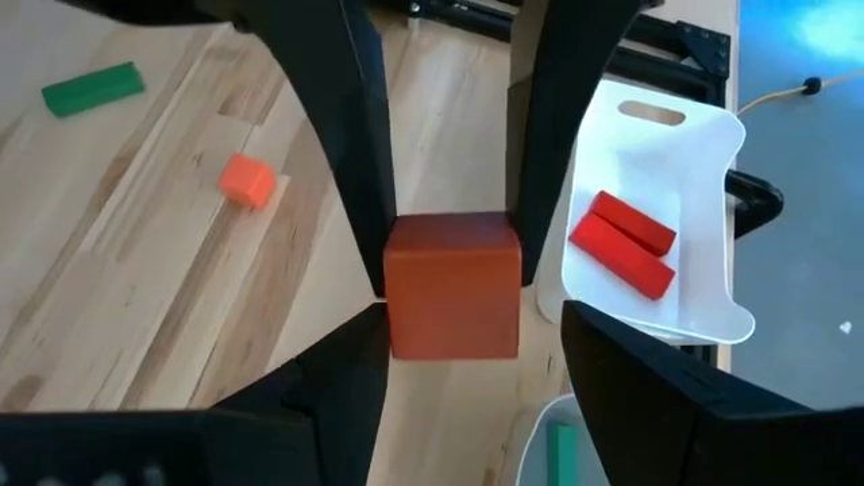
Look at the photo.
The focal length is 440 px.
Splitting the picture with one vertical line so the green bar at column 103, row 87 and the orange-red block at column 451, row 254 land on different sides, which side gets the orange-red block at column 451, row 254: right or left?
right
Which border of the frame, left or right, lies furthest from the green bar?
right
If the camera were pointing due north, would the orange-red block at column 451, row 254 be west or east of the crimson red block at column 628, row 261?
west
Moving straight at a fixed speed, which of the green bar or the orange-red block at column 451, row 254 would take the camera fewer seconds to touch?
the orange-red block
Dragging both straight at the camera, does the orange-red block at column 451, row 254 reach it after the green bar?
no
Is the crimson red block at column 628, row 261 less or more of a hazard to an arm working on the right side of the view than to one on the left?
more
